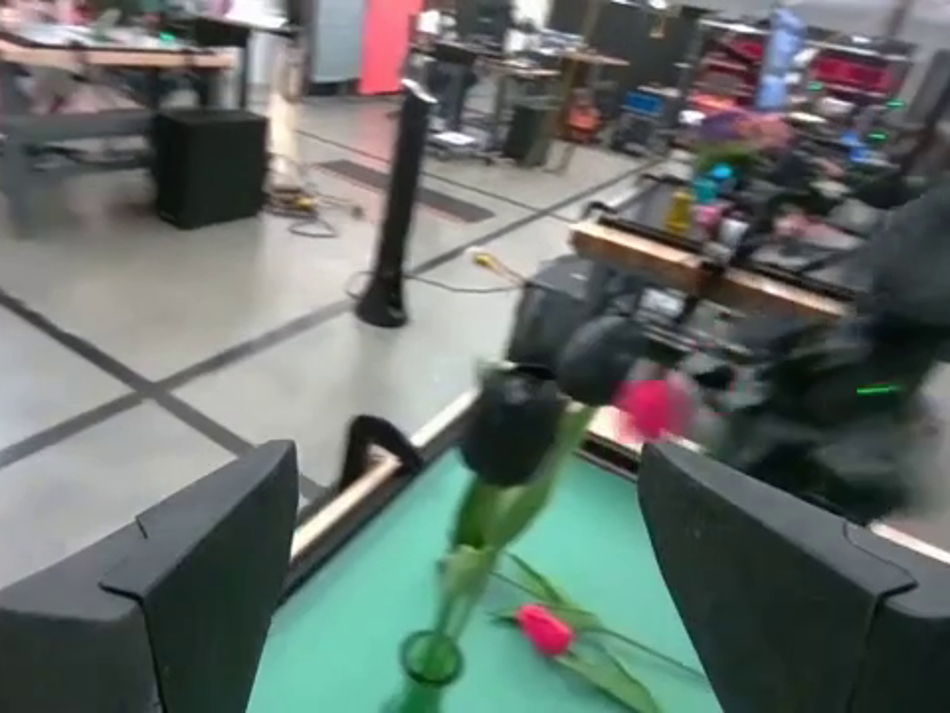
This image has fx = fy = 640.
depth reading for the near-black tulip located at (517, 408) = 22 cm
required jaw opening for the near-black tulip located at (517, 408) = 3 cm
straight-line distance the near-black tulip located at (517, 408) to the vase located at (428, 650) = 21 cm
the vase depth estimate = 36 cm
